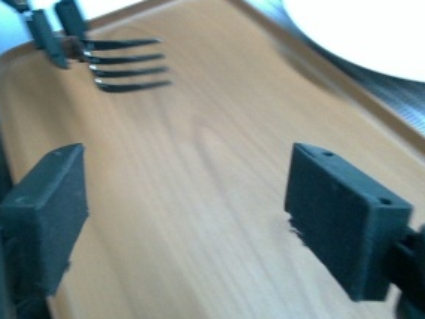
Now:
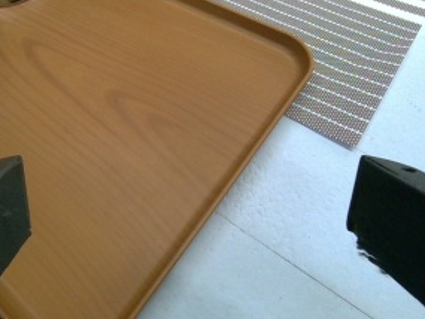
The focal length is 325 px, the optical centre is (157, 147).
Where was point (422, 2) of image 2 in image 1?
out of view
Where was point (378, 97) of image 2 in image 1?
out of view
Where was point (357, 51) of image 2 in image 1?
out of view
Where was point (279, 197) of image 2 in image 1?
out of view
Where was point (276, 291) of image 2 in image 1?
out of view
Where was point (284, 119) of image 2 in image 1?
out of view
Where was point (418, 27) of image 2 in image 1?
out of view
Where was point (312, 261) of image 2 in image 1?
out of view
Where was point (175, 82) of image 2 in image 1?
hidden
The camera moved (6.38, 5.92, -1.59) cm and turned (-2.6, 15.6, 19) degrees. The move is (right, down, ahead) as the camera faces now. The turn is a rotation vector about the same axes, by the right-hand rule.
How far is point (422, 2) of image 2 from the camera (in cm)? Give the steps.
Match in image 1: out of view, so can't triangulate
Depth by eye: about 28.3 cm
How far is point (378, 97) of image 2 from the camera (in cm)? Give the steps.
Match in image 1: out of view, so can't triangulate
Depth by eye: about 23.1 cm
